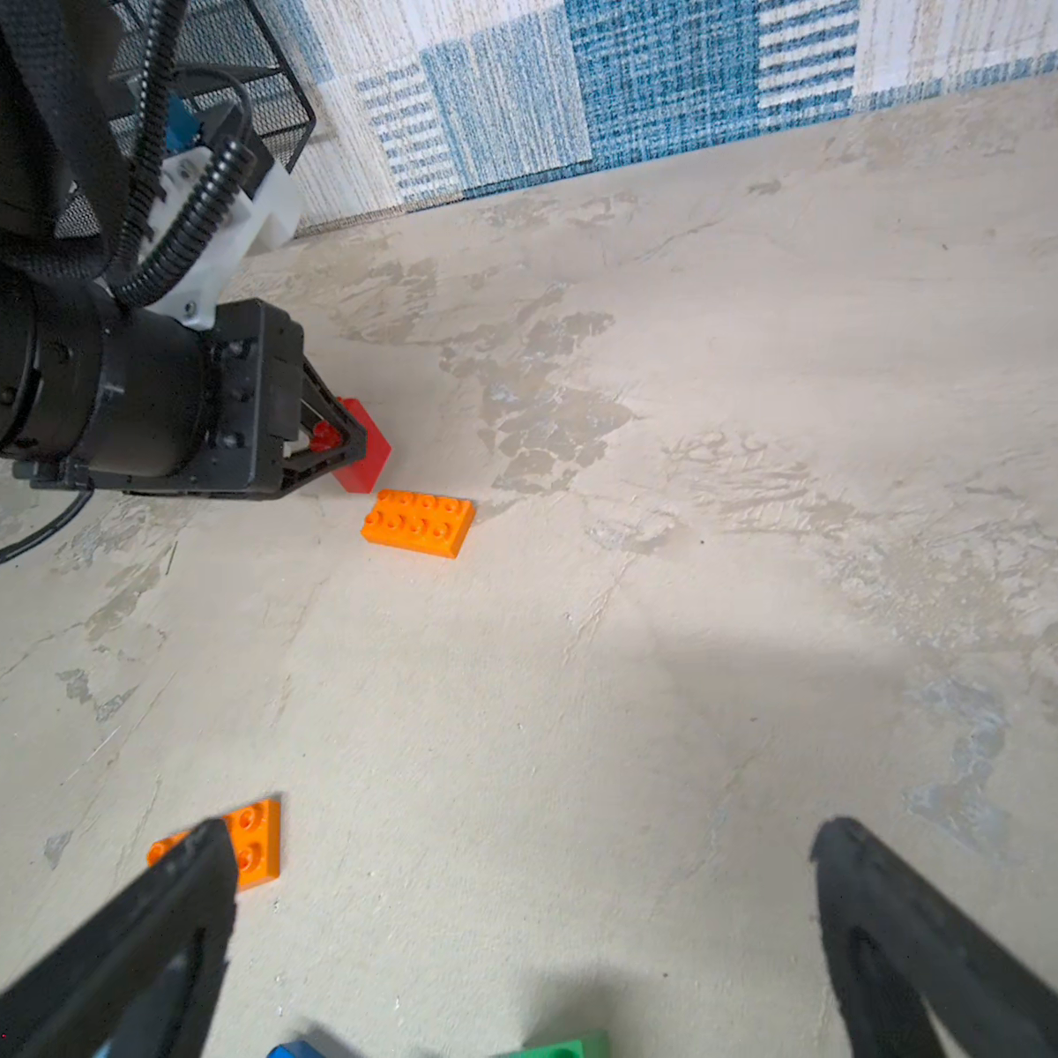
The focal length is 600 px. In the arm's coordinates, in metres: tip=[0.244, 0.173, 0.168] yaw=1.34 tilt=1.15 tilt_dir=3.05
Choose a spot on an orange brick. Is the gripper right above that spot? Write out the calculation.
Orange brick: at (416, 519)
Spot straight below the gripper: (660, 953)
Gap right in the image ≈ -0.113 m
Gap up in the image ≈ 0.195 m
Image right, in the arm's axes = (cos(yaw), sin(yaw)) = (cos(1.34), sin(1.34)) = (0.229, 0.973)
Image up, in the arm's axes = (-sin(yaw), cos(yaw)) = (-0.973, 0.229)
Move = gap right × image right + gap up × image up = -0.113 × (0.229, 0.973) + 0.195 × (-0.973, 0.229) = (-0.216, -0.065) m
Goal = tip + move = (0.244, 0.173) + (-0.216, -0.065) = (0.028, 0.108) m
Distance to move = √((-0.216)² + (-0.065)²) = 0.226 m
Lined up (within 0.02 m)? 0.226 ≥ 0.02, so no
